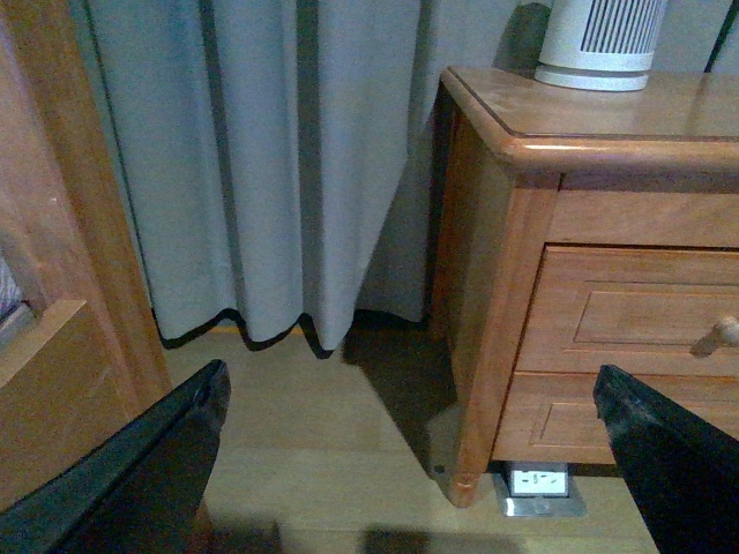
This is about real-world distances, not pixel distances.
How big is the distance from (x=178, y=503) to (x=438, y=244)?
74.1 centimetres

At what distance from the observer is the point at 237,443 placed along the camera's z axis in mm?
708

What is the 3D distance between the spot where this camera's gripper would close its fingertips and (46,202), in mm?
297

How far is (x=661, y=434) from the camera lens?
0.081m

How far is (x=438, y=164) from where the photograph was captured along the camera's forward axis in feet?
2.451

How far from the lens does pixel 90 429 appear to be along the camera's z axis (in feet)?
1.121

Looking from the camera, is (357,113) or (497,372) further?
(357,113)

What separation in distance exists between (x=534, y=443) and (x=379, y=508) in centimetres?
22.9

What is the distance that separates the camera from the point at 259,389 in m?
0.800

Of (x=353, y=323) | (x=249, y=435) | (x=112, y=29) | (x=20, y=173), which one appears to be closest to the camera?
(x=20, y=173)

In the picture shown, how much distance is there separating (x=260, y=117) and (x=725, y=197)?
0.552 meters

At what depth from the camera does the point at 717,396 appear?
47.6cm

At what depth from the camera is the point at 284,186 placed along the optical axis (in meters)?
0.727

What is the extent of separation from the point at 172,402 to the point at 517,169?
12.87 inches

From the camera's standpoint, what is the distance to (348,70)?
2.011 feet

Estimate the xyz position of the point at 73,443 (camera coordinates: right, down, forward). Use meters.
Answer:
(-0.209, 0.113, 0.322)

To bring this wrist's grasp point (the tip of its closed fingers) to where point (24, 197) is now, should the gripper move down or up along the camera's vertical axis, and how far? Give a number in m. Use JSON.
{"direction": "up", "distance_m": 0.076}

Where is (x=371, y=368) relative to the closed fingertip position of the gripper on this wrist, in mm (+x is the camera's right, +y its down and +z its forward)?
(-5, 135, 746)

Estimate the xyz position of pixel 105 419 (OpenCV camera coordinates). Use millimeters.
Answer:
(-208, 107, 361)

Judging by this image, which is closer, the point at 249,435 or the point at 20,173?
the point at 20,173

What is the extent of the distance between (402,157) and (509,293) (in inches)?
15.55

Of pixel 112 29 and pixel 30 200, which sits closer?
pixel 30 200

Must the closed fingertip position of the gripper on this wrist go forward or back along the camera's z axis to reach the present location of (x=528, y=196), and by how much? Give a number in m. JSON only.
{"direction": "forward", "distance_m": 0.266}

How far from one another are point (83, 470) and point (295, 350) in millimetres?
829

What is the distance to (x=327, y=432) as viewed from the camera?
0.730 meters

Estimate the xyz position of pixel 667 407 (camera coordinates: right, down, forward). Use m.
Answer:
(0.054, 0.022, 0.082)

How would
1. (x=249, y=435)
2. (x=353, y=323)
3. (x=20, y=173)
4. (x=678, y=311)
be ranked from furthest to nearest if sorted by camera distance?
1. (x=353, y=323)
2. (x=249, y=435)
3. (x=678, y=311)
4. (x=20, y=173)
